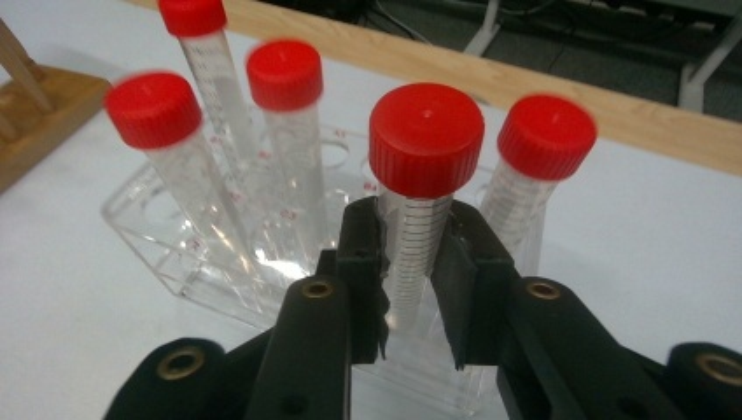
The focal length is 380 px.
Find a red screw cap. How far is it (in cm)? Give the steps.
Position in the image: (195, 18)
Opposite edges: (163, 18), (226, 18)
Apparent size = 226 − 163 = 63 px
Physical size ≈ 2.0 cm
Depth = focal length × physical size ÷ apparent size = 380 × 2.0 ÷ 63 = 12.1 cm
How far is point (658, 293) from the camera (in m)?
0.201
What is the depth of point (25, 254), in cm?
21.1
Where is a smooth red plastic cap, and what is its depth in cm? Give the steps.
Position in the image: (550, 132)
Opposite edges: (506, 117), (585, 156)
Apparent size = √((585 − 506)² + (156 − 117)²) = 88 px
Physical size ≈ 2.0 cm
Depth = focal length × physical size ÷ apparent size = 380 × 2.0 ÷ 88 = 8.6 cm
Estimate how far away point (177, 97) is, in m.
0.094
